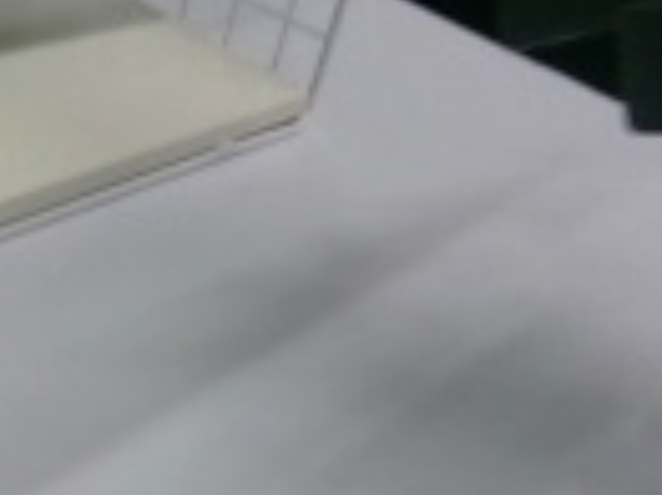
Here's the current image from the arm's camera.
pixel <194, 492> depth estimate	26 centimeters
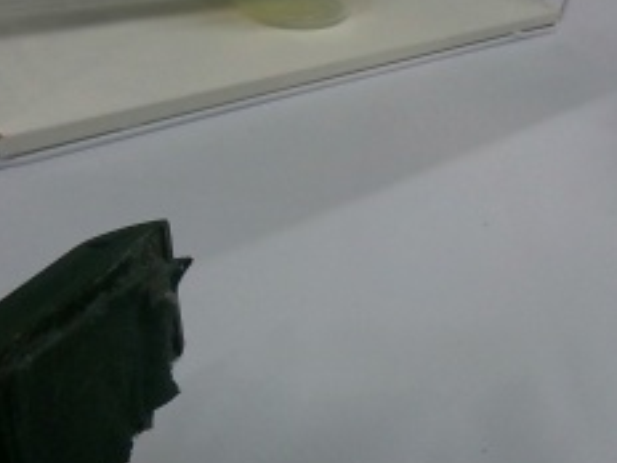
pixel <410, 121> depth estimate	31 centimeters
